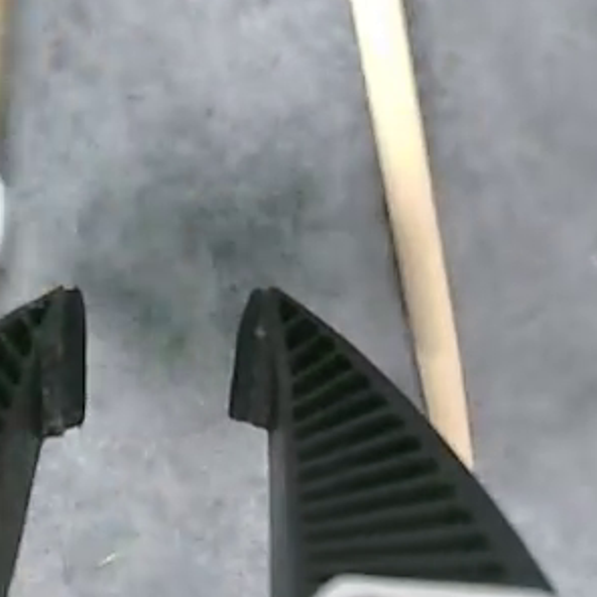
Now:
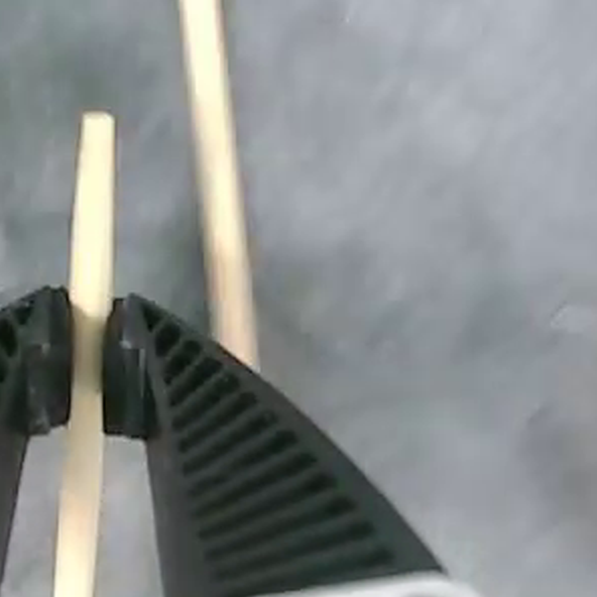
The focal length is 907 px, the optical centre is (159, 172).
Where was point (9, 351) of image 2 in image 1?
on the gripper
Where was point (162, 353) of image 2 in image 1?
on the gripper
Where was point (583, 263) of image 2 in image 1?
out of view
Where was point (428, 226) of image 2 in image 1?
out of view
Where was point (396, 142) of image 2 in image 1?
out of view
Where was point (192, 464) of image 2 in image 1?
on the gripper
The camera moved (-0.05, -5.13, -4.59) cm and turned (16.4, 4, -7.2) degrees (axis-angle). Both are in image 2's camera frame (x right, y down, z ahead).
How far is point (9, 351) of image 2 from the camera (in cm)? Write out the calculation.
Same point in image 1: it moves with the camera, so can't triangulate
Depth ~ 11.7 cm
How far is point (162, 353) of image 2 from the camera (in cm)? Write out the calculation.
Same point in image 1: it moves with the camera, so can't triangulate
Depth ~ 12.1 cm
